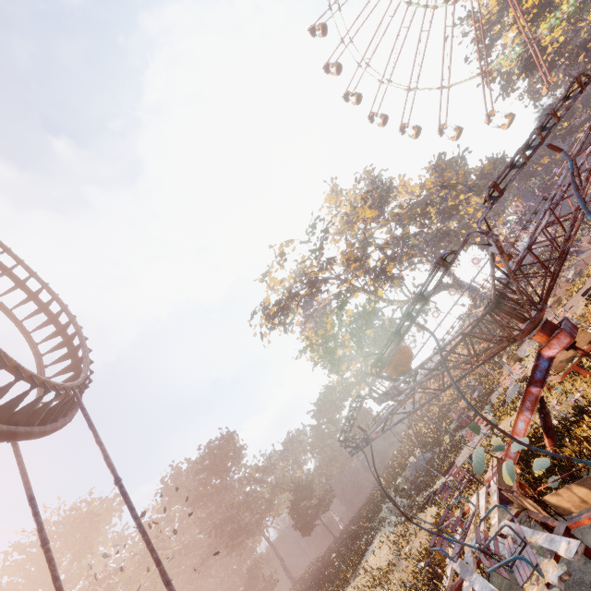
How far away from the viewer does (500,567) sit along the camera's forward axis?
3.60 metres

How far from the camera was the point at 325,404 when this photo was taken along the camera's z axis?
199 ft

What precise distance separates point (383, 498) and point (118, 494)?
2185 inches

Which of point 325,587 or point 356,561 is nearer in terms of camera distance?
point 356,561

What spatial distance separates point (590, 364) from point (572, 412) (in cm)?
204

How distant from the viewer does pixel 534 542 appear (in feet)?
16.3

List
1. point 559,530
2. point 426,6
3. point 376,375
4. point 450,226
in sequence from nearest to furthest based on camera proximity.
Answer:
point 376,375 < point 559,530 < point 426,6 < point 450,226

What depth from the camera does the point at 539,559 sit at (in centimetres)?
453

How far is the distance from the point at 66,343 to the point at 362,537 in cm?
2464

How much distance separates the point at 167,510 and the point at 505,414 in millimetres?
72756

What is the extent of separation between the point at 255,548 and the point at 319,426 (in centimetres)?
3172

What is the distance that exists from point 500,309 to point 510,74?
86.7 meters

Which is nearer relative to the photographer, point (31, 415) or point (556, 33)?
point (31, 415)

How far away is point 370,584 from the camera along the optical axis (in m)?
13.4

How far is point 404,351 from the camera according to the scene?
4.68 m

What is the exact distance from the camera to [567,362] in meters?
9.10

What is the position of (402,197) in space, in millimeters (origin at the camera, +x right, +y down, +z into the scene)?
(25130, -23172, 69625)

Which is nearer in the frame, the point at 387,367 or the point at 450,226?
the point at 387,367

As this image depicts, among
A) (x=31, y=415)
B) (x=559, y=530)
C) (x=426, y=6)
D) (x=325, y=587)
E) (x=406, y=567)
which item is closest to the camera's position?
(x=559, y=530)

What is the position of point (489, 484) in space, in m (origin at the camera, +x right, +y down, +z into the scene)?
(5.68, 5.52, 8.63)

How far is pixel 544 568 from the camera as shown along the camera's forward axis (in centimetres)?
431

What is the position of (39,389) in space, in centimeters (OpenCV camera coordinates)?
(-1129, 413, 1302)

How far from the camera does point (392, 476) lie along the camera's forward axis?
30.0m
